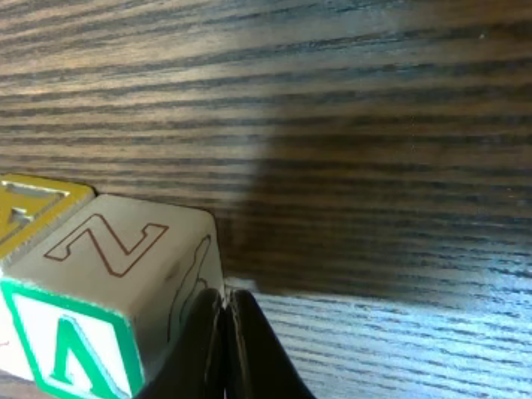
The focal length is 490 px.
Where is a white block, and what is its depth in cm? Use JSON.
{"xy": [102, 287], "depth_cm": 8.1}
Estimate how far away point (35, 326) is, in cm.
8.8
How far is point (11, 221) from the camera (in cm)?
10.2
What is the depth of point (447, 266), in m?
0.082
